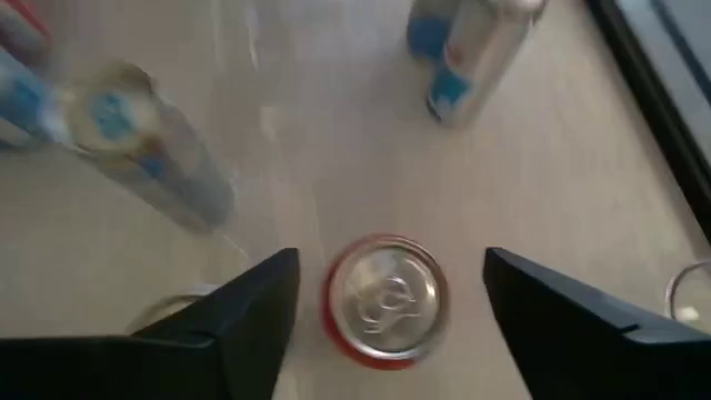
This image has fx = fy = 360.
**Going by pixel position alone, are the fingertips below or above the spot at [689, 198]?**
Below

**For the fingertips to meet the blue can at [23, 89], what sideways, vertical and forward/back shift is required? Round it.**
Left: 26 centimetres, up: 4 centimetres, forward: 18 centimetres

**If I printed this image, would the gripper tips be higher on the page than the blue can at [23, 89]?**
No

